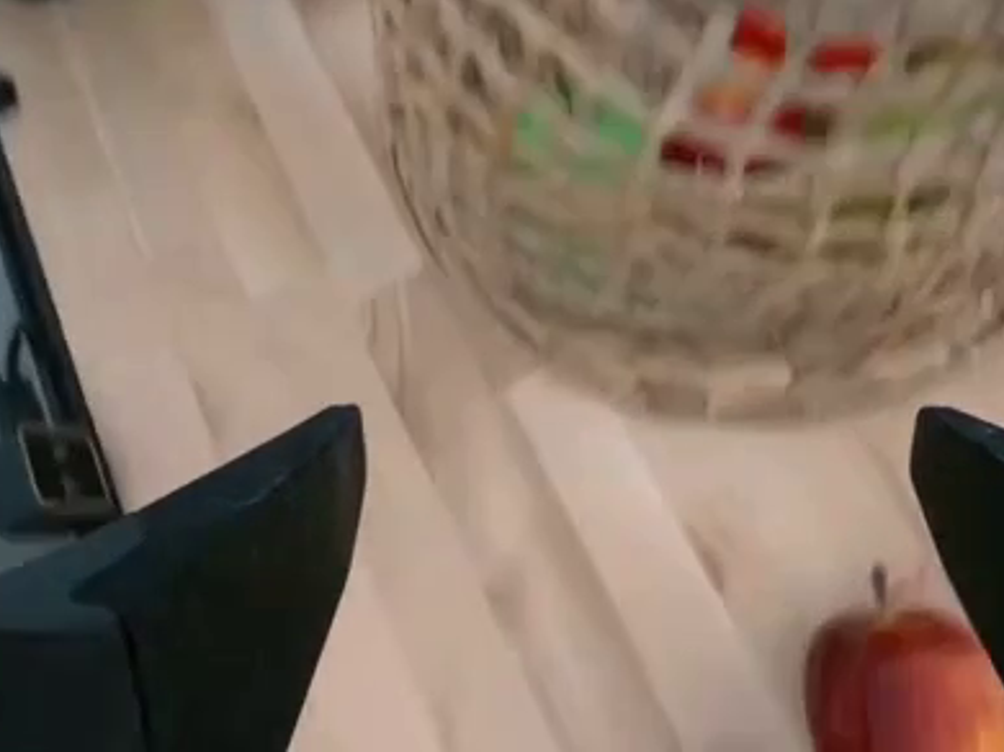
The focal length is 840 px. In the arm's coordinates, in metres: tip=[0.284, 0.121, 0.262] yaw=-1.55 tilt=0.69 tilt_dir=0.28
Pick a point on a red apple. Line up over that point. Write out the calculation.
Red apple: pixel (910, 688)
Where the gripper would land: (724, 522)
Error right in the image ≈ 0.061 m
Error up in the image ≈ -0.057 m
Image right, in the arm's axes = (cos(yaw), sin(yaw)) = (cos(-1.55), sin(-1.55)) = (0.021, -1.000)
Image up, in the arm's axes = (-sin(yaw), cos(yaw)) = (1.000, 0.021)
Move = error right * image right + error up * image up = 0.061 * (0.021, -1.000) + (-0.057) * (1.000, 0.021) = (-0.056, -0.062) m
New position = tip + move = (0.284, 0.121) + (-0.056, -0.062) = (0.228, 0.059) m
Length of the move = sqrt((-0.056)^2 + (-0.062)^2) = 0.084 m
Already lined up (within 0.02 m)? 0.084 >= 0.02, so no
